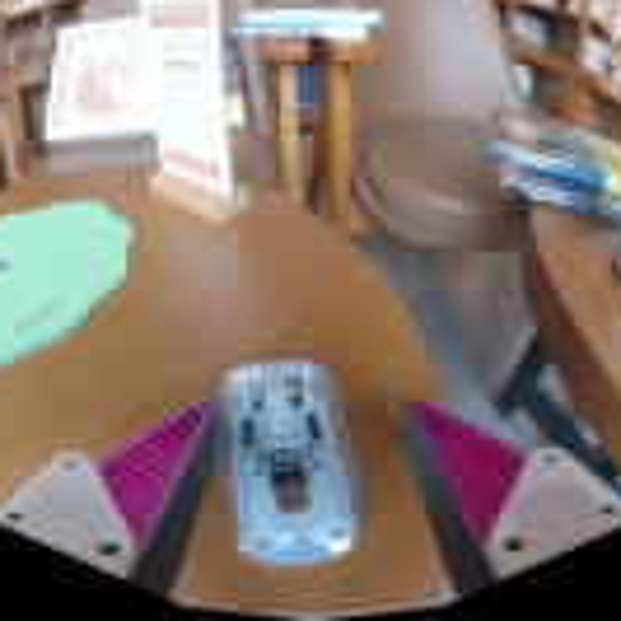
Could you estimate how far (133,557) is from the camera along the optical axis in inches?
2.70

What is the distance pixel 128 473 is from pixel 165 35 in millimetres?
326

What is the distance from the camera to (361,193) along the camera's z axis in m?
0.713

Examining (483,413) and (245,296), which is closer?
(245,296)

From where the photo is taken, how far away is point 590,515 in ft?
0.226

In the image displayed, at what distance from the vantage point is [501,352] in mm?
991

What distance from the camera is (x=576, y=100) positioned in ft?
2.301

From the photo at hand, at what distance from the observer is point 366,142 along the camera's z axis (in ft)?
2.385

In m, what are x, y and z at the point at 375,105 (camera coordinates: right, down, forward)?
(0.150, -0.460, 0.834)

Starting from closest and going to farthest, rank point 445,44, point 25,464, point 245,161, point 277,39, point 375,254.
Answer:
point 25,464 < point 277,39 < point 245,161 < point 445,44 < point 375,254

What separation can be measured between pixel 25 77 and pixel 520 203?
0.997m

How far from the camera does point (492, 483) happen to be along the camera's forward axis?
3.82 inches

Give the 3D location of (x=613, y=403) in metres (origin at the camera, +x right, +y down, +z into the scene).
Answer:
(0.209, 0.075, 0.220)

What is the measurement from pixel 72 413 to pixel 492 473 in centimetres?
21.5

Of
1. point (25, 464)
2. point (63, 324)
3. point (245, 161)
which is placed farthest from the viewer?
point (245, 161)

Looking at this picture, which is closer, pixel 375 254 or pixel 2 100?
pixel 2 100

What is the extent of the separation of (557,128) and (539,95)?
2.481 meters

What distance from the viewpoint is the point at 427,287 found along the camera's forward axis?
1.187 m

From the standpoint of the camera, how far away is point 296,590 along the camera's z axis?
149 millimetres

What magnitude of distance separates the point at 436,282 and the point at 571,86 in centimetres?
69.3

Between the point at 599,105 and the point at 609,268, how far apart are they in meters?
2.253

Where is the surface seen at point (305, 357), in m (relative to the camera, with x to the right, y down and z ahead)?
(-0.003, 0.028, 0.245)

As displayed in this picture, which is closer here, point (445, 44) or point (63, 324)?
point (63, 324)
